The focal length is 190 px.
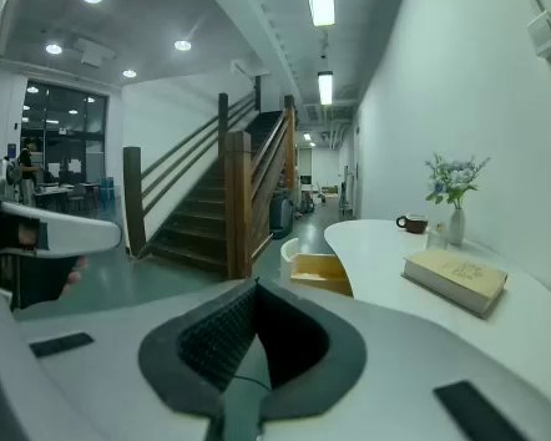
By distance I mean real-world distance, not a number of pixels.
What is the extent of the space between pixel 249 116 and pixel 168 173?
126.89 inches

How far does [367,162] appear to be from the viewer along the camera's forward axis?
270.8cm

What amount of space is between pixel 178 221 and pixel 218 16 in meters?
3.10

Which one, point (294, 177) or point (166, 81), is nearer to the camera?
point (166, 81)

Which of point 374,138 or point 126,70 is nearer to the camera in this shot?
point 374,138

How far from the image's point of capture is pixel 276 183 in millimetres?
2684

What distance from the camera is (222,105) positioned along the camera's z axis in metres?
3.14

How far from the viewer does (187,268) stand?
185.1cm

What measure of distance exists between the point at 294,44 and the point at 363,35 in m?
0.83

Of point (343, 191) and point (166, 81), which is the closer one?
point (166, 81)

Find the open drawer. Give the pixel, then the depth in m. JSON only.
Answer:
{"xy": [318, 273], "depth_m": 0.900}

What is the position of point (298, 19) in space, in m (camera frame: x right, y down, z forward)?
(0.294, -2.004, 1.257)

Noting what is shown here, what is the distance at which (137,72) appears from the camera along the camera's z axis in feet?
8.68

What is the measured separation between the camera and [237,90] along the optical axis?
372.5 cm

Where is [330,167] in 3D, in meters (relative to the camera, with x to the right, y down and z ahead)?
(1.503, -1.381, 4.816)

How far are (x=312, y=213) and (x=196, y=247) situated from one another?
2.90 meters

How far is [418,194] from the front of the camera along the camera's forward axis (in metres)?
1.11

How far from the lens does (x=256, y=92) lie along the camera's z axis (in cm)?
466.7
